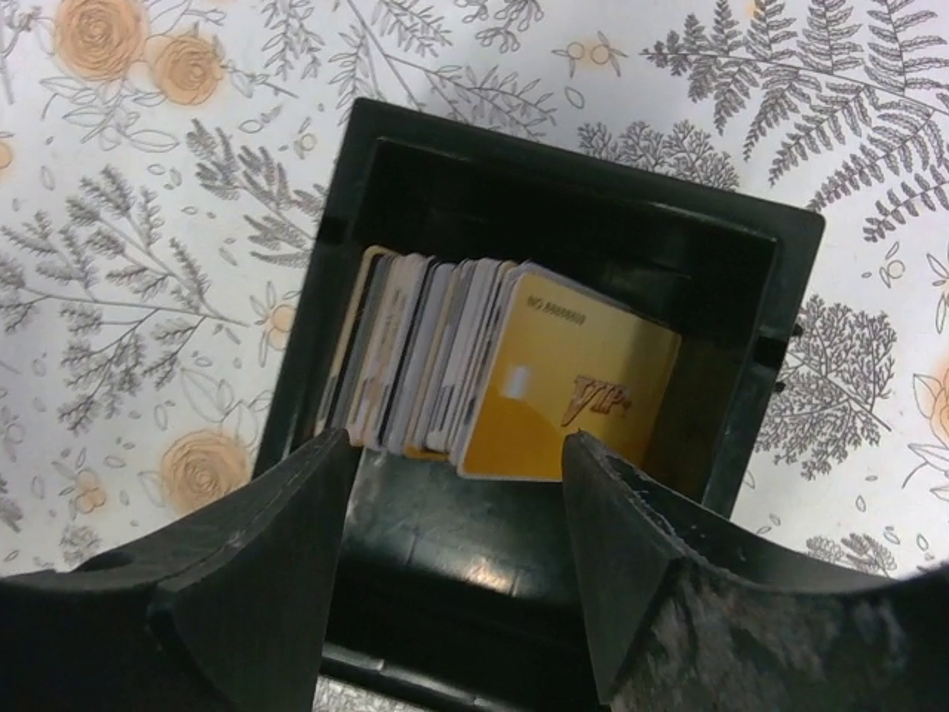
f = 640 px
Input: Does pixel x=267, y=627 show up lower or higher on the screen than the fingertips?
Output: lower
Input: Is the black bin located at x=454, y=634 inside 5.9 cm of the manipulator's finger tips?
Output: no
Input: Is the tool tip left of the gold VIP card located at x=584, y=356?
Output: yes
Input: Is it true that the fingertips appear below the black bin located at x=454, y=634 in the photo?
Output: no
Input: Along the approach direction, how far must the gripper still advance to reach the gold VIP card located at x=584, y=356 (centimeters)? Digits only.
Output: 3.8
